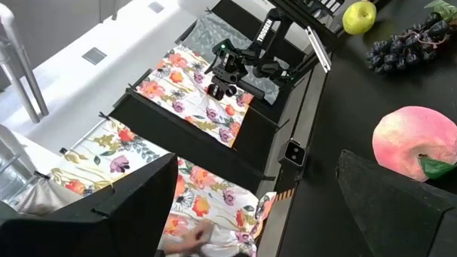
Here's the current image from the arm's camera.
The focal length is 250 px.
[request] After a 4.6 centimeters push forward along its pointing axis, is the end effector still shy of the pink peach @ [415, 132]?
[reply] Yep
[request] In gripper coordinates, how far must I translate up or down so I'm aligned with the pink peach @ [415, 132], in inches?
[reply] Down by 1.1 inches
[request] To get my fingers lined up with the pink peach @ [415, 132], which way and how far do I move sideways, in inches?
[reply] Right by 5.8 inches
